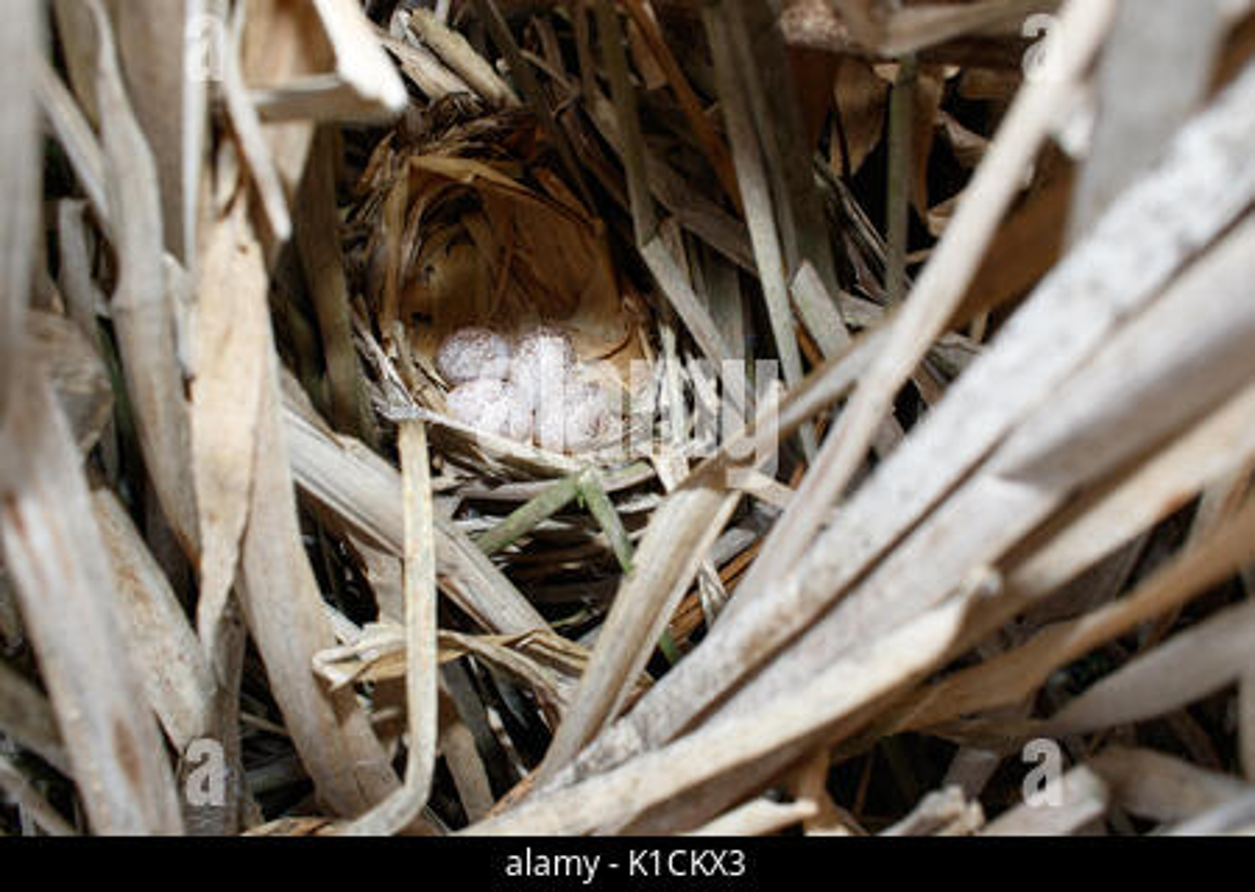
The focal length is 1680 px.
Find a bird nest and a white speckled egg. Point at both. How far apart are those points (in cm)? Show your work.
Bird nest: pixel (497, 294), depth ≈ 36.6 cm
White speckled egg: pixel (492, 408), depth ≈ 34.6 cm
Offset in the image plane ≈ 2.5 cm
Depth offset = 36.6 - 34.6 = 2.0 cm
Distance = sqrt(offset in the image plane^2 + depth offset^2) = sqrt(2.5^2 + 2.0^2) = 3.2 cm
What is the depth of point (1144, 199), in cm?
19.6
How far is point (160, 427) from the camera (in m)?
0.23
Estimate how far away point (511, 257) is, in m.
0.36
